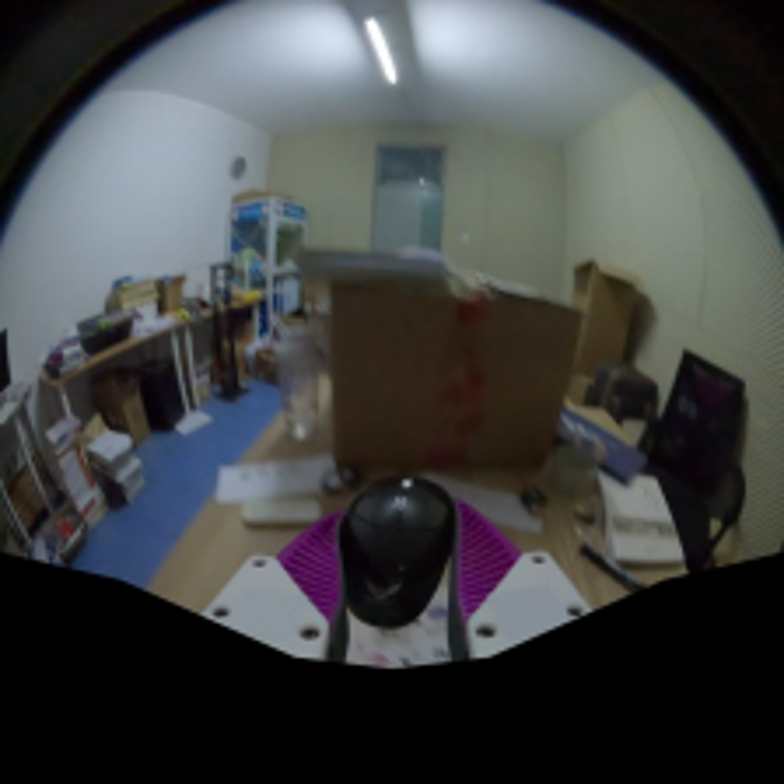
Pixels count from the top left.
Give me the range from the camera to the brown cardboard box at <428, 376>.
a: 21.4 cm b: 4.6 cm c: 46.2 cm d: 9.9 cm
c

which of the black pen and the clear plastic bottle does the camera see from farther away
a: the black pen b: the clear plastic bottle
b

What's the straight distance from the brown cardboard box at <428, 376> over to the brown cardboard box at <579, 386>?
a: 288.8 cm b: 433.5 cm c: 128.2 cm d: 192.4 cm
d

